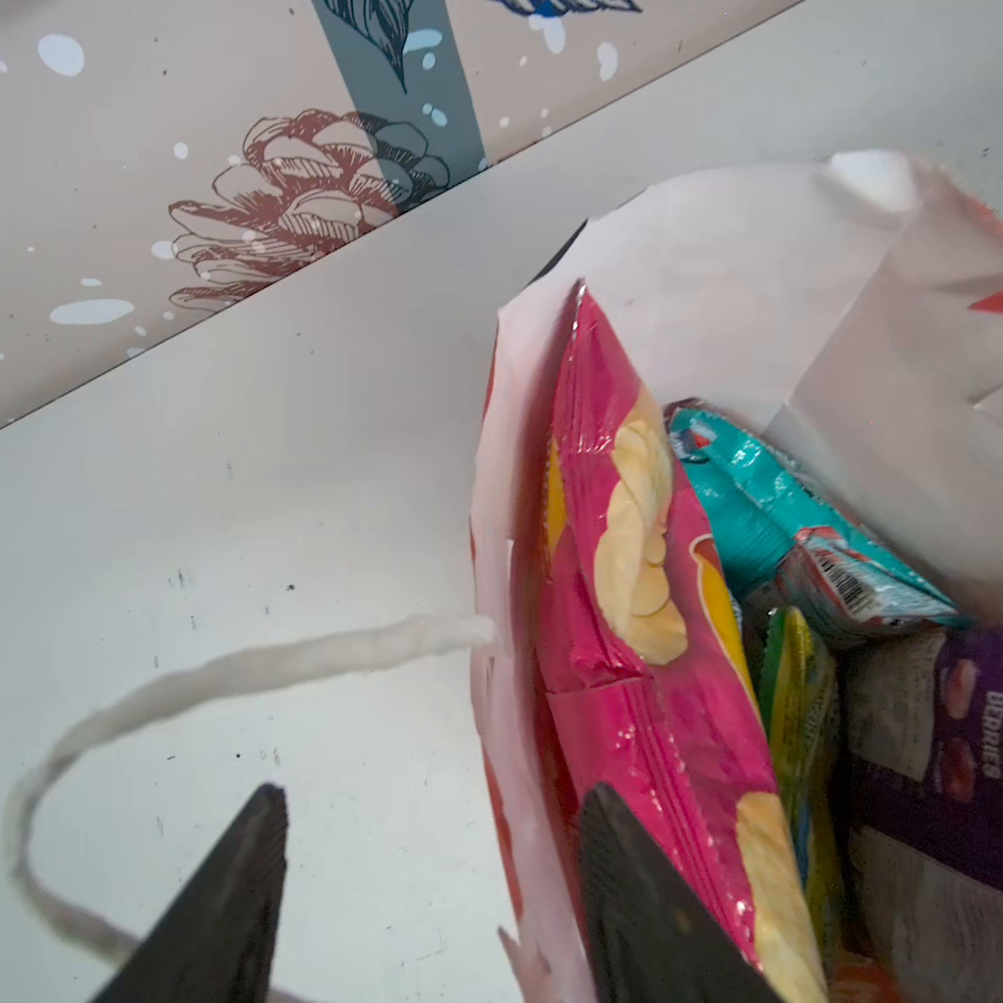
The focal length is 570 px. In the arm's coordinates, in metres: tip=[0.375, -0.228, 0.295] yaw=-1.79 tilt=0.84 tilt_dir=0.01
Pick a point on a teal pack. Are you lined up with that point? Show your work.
Teal pack: at (796, 555)
Going straight down, the gripper lands at: (536, 735)
Gap right in the image ~ 0.122 m
Gap up in the image ~ 0.071 m
Image right, in the arm's axes = (cos(yaw), sin(yaw)) = (cos(-1.79), sin(-1.79)) = (-0.217, -0.976)
Image up, in the arm's axes = (-sin(yaw), cos(yaw)) = (0.976, -0.217)
Move = gap right * image right + gap up * image up = 0.122 * (-0.217, -0.976) + 0.071 * (0.976, -0.217) = (0.043, -0.134) m
Target = tip + move = (0.375, -0.228) + (0.043, -0.134) = (0.418, -0.362) m
Length of the move = sqrt(0.043**2 + (-0.134)**2) = 0.141 m
Lined up (within 0.02 m)? 0.141 >= 0.02, so no
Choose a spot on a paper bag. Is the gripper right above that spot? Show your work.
Paper bag: at (997, 409)
Going straight down, the gripper lands at: (536, 735)
Gap right in the image ~ 0.140 m
Gap up in the image ~ 0.083 m
Image right, in the arm's axes = (cos(yaw), sin(yaw)) = (cos(-1.79), sin(-1.79)) = (-0.217, -0.976)
Image up, in the arm's axes = (-sin(yaw), cos(yaw)) = (0.976, -0.217)
Move = gap right * image right + gap up * image up = 0.140 * (-0.217, -0.976) + 0.083 * (0.976, -0.217) = (0.051, -0.155) m
Target = tip + move = (0.375, -0.228) + (0.051, -0.155) = (0.426, -0.383) m
Length of the move = sqrt(0.051**2 + (-0.155)**2) = 0.163 m
Lined up (within 0.02 m)? 0.163 >= 0.02, so no
